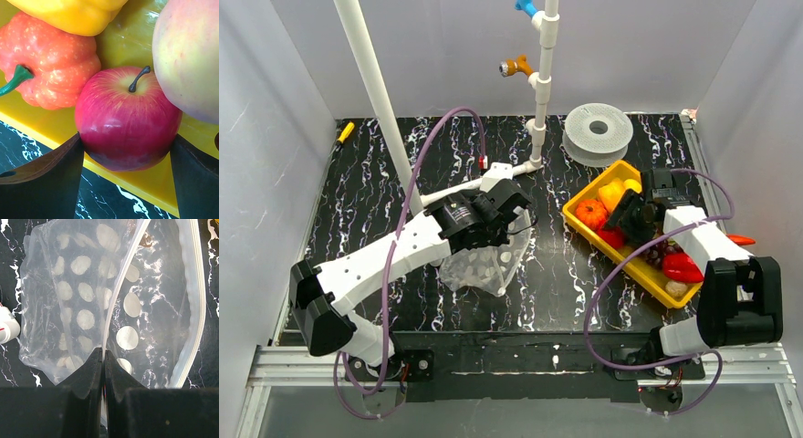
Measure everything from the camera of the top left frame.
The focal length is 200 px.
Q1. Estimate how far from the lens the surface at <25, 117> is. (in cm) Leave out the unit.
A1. 18.8

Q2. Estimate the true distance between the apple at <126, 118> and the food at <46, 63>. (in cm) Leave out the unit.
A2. 7.1

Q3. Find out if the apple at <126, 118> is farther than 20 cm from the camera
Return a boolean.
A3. False

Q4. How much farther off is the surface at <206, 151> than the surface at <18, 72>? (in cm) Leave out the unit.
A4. 2.7

